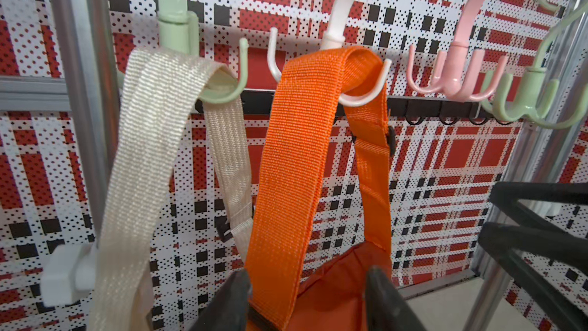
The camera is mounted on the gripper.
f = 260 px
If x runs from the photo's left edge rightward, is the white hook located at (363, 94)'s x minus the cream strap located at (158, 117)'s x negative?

no

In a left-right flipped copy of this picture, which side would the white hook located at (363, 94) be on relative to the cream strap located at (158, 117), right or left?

left

